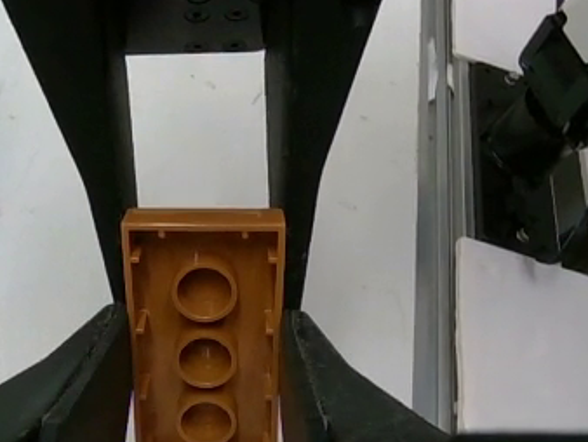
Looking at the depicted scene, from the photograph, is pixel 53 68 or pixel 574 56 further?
pixel 574 56

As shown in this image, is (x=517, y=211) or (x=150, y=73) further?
(x=517, y=211)

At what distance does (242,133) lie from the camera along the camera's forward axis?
0.53 metres

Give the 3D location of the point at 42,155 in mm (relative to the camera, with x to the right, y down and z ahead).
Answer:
(-175, -46, 463)

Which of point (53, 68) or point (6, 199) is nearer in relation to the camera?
point (53, 68)

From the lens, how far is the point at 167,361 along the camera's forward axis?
144mm

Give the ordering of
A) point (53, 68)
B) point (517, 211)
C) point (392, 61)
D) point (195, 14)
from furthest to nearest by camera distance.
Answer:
point (392, 61), point (517, 211), point (195, 14), point (53, 68)

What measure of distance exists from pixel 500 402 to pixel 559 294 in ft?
0.38

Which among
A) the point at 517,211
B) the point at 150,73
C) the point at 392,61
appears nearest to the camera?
the point at 150,73

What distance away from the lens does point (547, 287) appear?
1.818 ft

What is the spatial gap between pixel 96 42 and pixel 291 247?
0.06 meters

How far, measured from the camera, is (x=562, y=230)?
0.59m

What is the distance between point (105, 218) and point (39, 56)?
0.119 ft

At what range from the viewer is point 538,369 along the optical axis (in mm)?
511

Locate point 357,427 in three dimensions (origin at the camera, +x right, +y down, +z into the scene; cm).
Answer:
(0.8, 2.5, 8.3)

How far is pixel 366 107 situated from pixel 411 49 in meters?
0.10

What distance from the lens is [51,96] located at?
12.9 centimetres

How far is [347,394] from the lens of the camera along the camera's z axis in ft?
0.31

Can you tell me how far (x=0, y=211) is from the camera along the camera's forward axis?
0.43m

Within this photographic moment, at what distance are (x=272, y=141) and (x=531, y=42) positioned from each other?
0.42m

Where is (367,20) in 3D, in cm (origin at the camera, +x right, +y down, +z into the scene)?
(1.3, -3.7, 13.0)

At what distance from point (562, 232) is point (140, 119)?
357 millimetres

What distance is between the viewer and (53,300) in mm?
414
